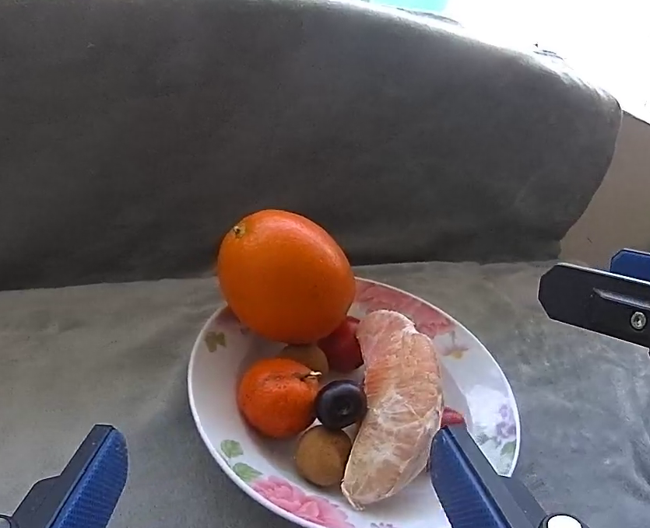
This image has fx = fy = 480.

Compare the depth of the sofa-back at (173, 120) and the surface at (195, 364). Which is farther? the sofa-back at (173, 120)
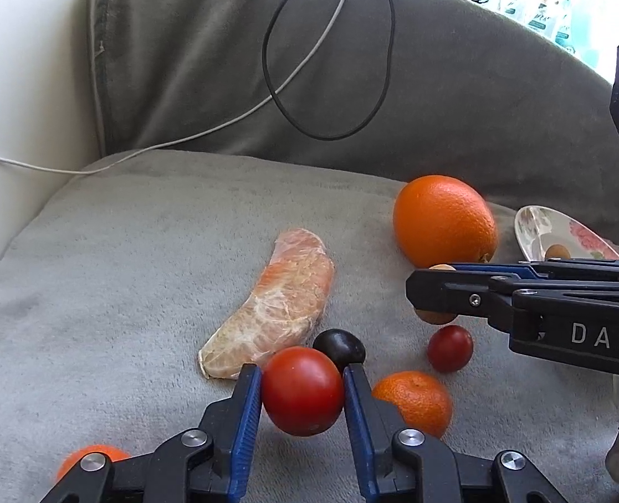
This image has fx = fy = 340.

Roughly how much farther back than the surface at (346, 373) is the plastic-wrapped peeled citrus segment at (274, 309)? approximately 4 cm
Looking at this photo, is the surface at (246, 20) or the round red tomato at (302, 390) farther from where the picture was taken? the surface at (246, 20)
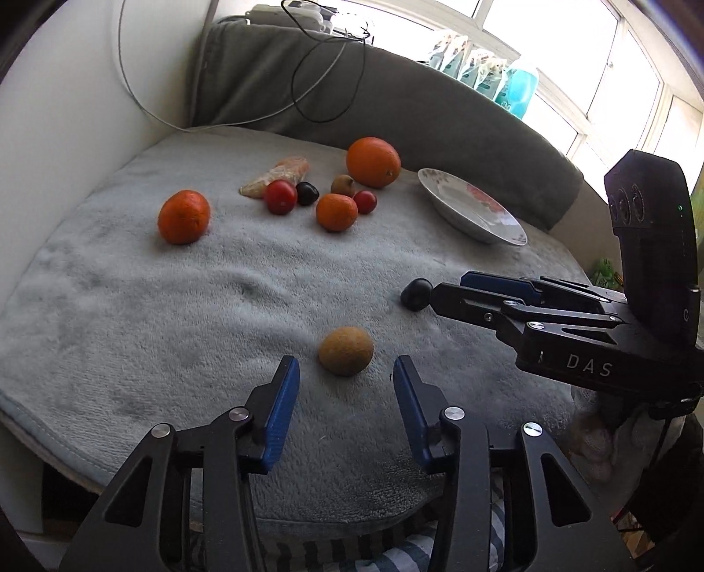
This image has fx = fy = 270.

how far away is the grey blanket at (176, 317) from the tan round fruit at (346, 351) approximately 9 cm
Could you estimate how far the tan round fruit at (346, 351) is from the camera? approximately 13 cm
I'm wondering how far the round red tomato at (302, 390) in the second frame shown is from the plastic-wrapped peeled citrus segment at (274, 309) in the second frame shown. approximately 6 cm
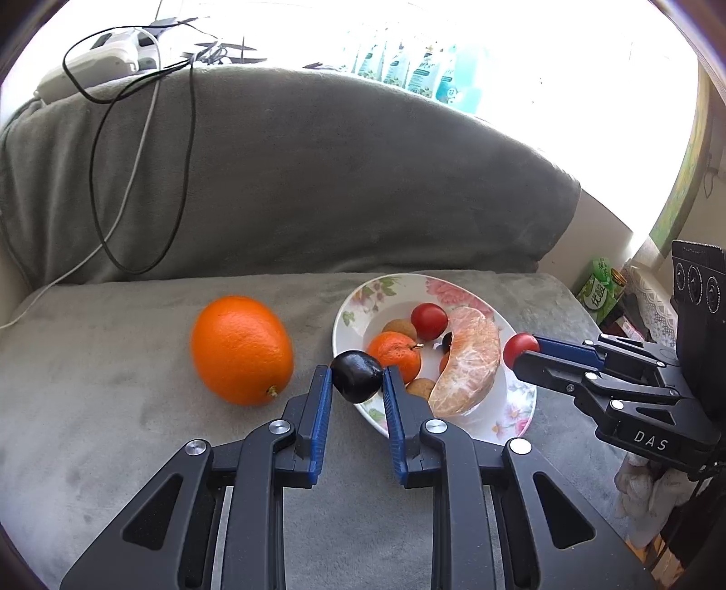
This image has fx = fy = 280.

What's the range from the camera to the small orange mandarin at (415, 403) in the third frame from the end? approximately 12 cm
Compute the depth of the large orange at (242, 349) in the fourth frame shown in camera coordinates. approximately 14 cm
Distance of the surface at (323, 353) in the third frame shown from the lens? approximately 13 cm
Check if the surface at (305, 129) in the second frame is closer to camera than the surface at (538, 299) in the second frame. no
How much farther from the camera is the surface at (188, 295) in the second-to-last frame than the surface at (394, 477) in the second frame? 7 cm
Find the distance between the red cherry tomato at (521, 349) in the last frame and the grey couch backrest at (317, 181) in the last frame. approximately 21 cm
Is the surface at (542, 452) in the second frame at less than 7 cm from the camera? no
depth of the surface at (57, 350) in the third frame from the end approximately 13 cm
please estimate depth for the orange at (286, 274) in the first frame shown approximately 22 cm
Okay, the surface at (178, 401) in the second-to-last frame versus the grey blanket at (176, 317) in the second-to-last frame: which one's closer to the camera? the surface at (178, 401) in the second-to-last frame
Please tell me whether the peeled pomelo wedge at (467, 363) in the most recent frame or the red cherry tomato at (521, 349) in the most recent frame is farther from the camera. the peeled pomelo wedge
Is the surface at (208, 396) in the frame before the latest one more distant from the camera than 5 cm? yes
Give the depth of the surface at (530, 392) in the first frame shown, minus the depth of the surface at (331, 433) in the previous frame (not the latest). 19 cm
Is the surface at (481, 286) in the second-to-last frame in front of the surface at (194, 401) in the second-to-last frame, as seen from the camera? no
